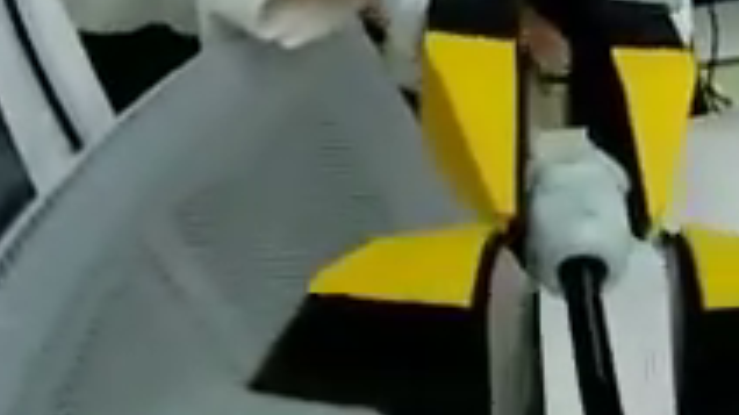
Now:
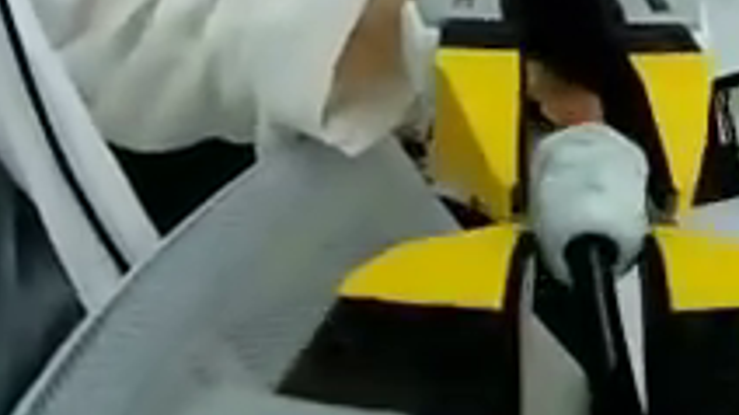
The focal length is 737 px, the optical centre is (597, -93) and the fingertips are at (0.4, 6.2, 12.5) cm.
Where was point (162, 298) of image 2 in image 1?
[113, 182]
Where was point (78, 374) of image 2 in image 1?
[24, 259]
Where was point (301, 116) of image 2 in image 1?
[240, 9]
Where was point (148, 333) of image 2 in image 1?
[98, 216]
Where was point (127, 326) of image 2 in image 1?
[77, 209]
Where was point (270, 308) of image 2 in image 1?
[219, 182]
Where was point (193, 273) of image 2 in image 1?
[146, 157]
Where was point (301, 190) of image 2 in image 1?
[245, 86]
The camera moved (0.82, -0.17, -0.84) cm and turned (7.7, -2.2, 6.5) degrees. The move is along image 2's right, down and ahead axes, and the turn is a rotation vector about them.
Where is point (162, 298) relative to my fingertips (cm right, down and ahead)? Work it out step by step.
In image 1: (113, 182)
Lens distortion: too large to triangulate
Depth ≈ 19.9 cm
Right of the camera ≈ -15.3 cm
Down from the camera ≈ 13.8 cm
Offset = (right, down, depth) − fingertips = (-15.3, 13.8, 19.9) − (0.4, 6.2, 12.5) = (-15.7, 7.6, 7.4) cm
Between the fingers? no
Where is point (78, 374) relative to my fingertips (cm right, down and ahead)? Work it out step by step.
In image 1: (24, 259)
Lens distortion: too large to triangulate
Depth ≈ 14.7 cm
Right of the camera ≈ -15.8 cm
Down from the camera ≈ 14.2 cm
Offset = (right, down, depth) − fingertips = (-15.8, 14.2, 14.7) − (0.4, 6.2, 12.5) = (-16.2, 8.0, 2.2) cm
Between the fingers? no
